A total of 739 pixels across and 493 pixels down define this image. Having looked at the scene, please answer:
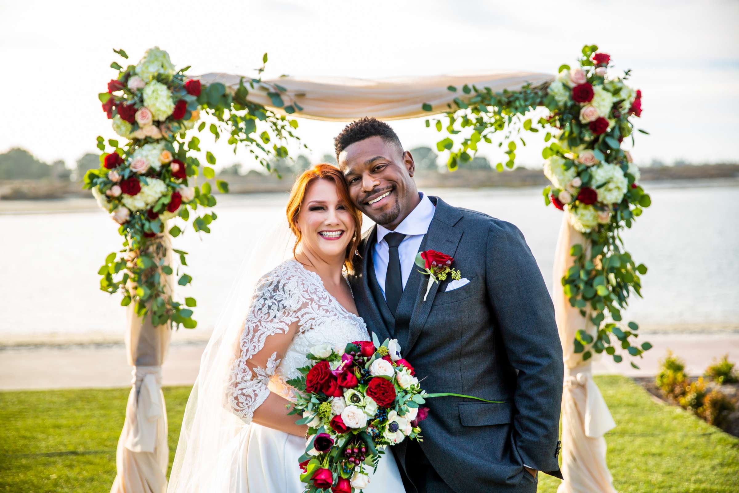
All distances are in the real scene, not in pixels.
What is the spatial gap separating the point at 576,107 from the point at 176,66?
2.46 meters

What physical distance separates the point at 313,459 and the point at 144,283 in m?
1.67

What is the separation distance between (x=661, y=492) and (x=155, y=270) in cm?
397

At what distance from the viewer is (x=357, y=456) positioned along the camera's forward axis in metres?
2.25

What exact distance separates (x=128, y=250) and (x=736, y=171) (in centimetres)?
2358

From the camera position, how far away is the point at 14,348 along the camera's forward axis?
870 cm

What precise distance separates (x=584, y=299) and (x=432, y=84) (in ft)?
5.53

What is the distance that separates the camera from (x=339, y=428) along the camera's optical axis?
7.11ft

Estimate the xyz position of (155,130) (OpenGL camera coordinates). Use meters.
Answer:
(-1.23, 0.67, -3.26)

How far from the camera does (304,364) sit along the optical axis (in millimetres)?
2648

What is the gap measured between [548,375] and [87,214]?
86.7ft

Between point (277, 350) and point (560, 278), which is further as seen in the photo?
point (560, 278)

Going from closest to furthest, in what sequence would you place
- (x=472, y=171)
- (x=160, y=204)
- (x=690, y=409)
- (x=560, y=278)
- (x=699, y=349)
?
(x=160, y=204) < (x=560, y=278) < (x=690, y=409) < (x=699, y=349) < (x=472, y=171)

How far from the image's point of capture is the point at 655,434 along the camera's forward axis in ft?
17.3

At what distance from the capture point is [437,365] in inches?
101

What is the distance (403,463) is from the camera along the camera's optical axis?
8.72 ft

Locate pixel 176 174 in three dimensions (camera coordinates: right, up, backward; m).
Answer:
(-1.13, 0.42, -3.33)

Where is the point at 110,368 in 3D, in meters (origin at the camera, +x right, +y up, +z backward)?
(-3.54, -1.66, -7.77)

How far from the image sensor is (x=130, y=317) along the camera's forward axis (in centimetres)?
358

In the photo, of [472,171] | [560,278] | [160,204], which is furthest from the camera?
[472,171]

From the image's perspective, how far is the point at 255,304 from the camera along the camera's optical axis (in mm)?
2650

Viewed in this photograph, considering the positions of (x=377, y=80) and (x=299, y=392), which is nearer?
(x=299, y=392)

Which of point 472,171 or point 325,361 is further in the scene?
point 472,171
